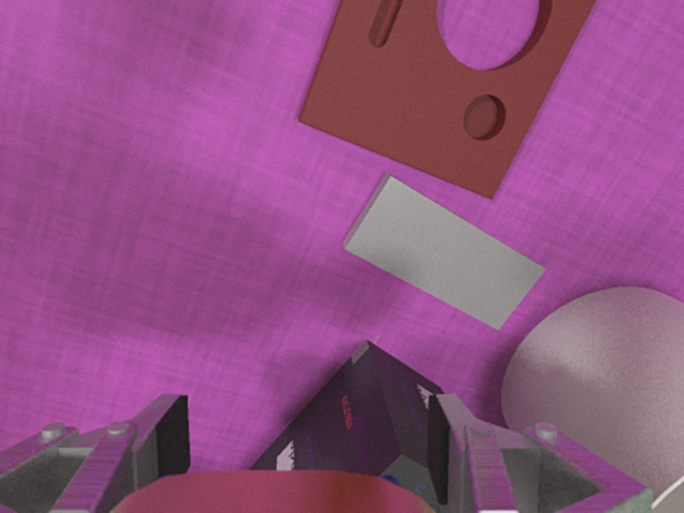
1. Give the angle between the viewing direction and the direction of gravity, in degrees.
23
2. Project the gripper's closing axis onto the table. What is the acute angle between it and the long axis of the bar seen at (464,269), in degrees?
31
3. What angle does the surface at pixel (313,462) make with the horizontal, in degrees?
90
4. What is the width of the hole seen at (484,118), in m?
0.016
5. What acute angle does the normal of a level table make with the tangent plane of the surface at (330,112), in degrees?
90
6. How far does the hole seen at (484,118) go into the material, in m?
0.008
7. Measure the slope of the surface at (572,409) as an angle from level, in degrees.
87
